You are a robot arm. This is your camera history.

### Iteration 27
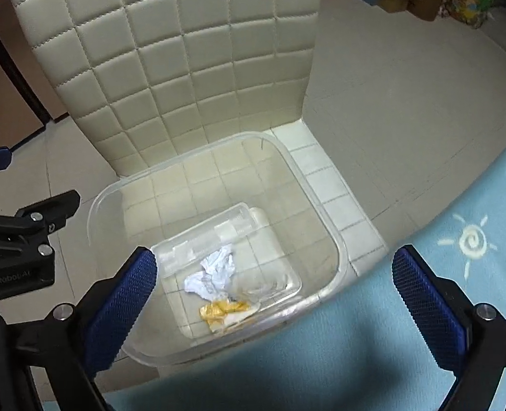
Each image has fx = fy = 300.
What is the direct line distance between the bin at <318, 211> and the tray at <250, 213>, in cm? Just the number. 18.0

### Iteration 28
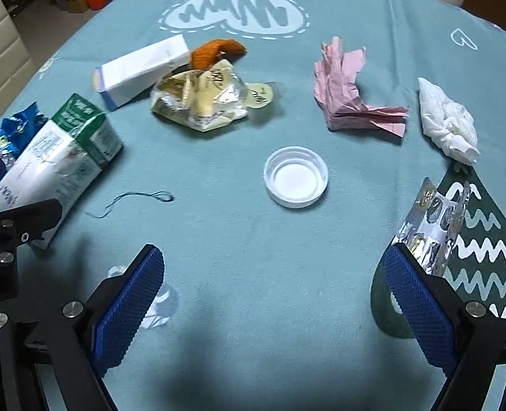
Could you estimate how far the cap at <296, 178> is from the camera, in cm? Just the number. 19.0

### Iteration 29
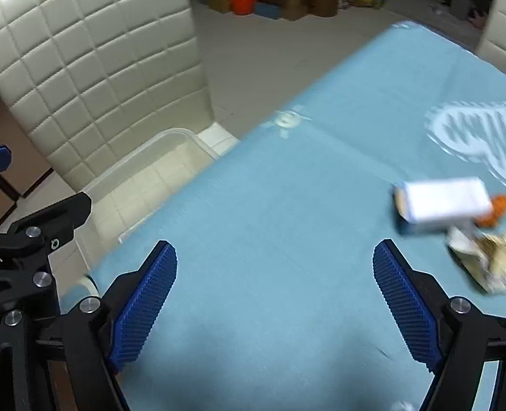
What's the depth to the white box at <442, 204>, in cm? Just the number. 19.7
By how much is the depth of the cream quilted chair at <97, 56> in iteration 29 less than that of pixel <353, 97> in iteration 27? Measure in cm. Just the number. 76.4

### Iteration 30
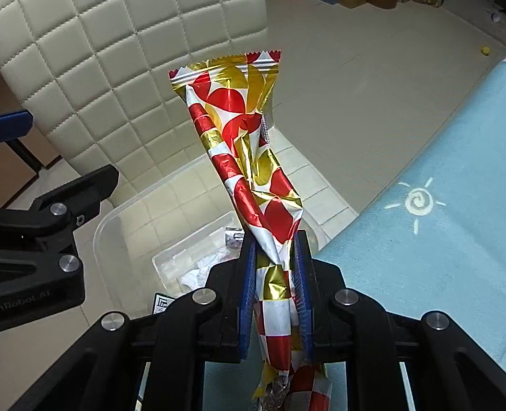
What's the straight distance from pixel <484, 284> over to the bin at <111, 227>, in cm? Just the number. 43.0
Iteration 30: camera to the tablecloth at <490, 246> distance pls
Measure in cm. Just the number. 17.0
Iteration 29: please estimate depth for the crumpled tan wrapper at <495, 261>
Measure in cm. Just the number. 16.4
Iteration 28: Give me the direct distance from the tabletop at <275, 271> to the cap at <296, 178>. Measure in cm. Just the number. 6.2
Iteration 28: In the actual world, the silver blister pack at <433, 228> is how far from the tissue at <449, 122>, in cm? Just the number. 8.1
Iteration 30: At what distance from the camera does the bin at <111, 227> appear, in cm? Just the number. 38.6
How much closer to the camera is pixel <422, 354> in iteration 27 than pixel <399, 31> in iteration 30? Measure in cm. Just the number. 131.9
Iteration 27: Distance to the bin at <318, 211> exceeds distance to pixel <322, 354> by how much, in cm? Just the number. 17.8
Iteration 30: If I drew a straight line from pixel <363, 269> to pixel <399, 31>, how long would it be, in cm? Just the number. 188.9
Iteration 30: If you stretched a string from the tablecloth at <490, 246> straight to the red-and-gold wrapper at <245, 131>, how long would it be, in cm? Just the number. 20.0
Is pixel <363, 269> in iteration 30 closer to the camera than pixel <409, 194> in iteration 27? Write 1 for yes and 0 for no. 1
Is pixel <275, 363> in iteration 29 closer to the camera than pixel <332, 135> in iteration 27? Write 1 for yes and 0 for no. 1
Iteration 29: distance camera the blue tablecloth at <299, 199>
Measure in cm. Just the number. 24.3
